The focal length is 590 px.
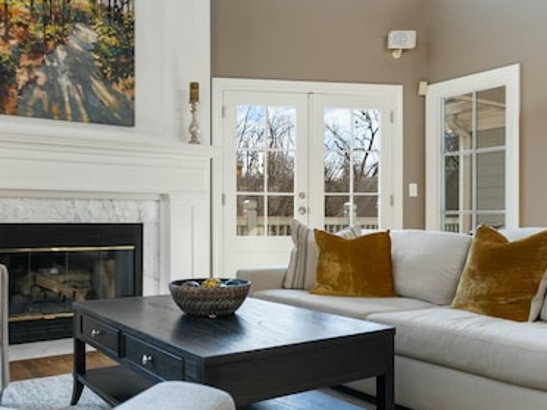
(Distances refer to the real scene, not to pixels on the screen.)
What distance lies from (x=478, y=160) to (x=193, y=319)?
3747 millimetres

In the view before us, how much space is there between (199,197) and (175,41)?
1.24 m

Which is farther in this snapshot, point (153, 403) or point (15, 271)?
point (15, 271)

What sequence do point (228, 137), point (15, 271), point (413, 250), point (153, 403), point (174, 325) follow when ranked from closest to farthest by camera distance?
1. point (153, 403)
2. point (174, 325)
3. point (413, 250)
4. point (15, 271)
5. point (228, 137)

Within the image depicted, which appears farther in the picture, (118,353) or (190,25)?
(190,25)

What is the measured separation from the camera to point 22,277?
4.05 meters

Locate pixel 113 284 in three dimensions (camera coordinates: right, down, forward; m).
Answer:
(-1.23, 0.61, 4.46)

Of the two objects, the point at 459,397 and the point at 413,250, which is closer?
the point at 459,397

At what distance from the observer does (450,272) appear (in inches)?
123

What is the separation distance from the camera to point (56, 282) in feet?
13.8

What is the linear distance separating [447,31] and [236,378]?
15.1 feet

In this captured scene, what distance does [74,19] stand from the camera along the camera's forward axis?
4148 millimetres

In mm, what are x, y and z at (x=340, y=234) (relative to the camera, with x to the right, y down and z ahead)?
(387, 172, 3542)

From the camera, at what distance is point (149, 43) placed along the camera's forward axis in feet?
14.8

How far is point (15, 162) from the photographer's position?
3.76m

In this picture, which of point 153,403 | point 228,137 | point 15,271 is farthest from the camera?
point 228,137

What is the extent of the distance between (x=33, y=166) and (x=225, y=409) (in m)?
3.37

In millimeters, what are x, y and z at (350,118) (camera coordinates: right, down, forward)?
(698, -797, 5531)

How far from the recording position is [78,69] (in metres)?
4.16

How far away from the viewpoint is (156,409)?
0.83 meters

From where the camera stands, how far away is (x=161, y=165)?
4388mm

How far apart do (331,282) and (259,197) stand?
6.59 feet

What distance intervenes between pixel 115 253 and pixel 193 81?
148cm
